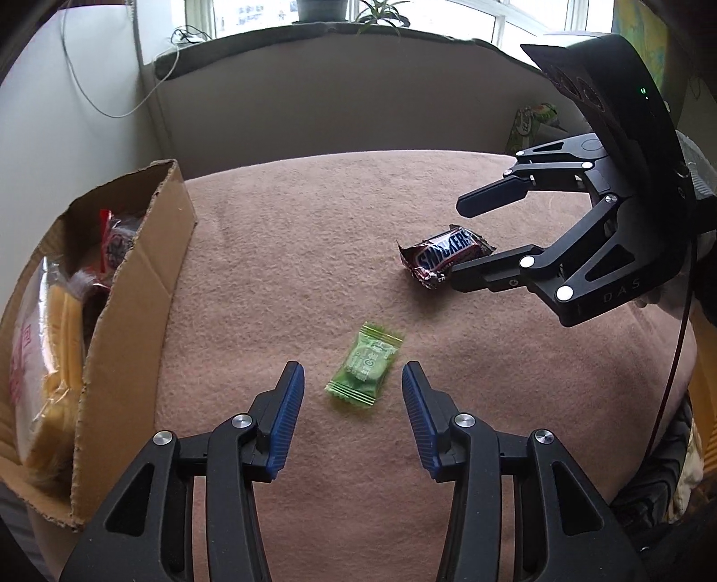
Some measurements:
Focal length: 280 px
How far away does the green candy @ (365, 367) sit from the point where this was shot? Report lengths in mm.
134 millimetres
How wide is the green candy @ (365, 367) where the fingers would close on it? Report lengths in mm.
22 millimetres
